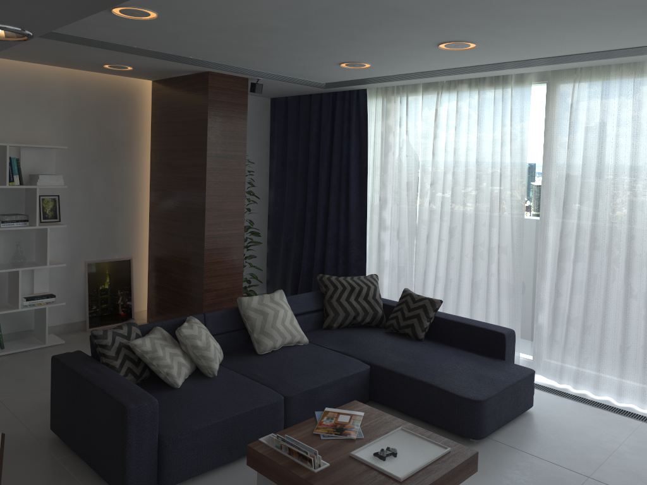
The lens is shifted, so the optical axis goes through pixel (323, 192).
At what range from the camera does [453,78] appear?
5056 millimetres

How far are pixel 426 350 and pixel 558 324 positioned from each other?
3.80 ft

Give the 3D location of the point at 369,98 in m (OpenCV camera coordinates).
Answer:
(0.49, -1.00, 5.93)

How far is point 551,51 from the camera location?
382 cm

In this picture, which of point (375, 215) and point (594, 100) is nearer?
point (594, 100)

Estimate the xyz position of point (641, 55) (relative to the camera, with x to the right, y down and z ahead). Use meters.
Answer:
(2.20, -0.95, 3.86)

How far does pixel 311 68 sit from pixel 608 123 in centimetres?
240

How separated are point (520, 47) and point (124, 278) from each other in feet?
14.4

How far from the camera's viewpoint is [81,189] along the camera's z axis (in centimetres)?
549

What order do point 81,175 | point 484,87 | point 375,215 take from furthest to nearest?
point 375,215 → point 81,175 → point 484,87

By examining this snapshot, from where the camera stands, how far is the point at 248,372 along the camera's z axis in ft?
12.3

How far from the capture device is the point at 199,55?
14.4ft

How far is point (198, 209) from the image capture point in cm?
523

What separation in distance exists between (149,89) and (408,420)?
164 inches

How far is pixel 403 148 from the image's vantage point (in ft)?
18.5

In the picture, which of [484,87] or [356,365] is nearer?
[356,365]

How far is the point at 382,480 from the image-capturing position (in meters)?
2.45

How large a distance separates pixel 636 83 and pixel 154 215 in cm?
452

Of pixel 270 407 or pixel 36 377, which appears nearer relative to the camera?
pixel 270 407

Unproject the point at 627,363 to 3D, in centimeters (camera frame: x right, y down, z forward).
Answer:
(227, 127, 416)

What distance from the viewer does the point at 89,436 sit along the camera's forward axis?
304 cm

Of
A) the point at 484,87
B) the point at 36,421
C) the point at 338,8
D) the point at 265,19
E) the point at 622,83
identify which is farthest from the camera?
the point at 484,87

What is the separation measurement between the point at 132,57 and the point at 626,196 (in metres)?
4.02
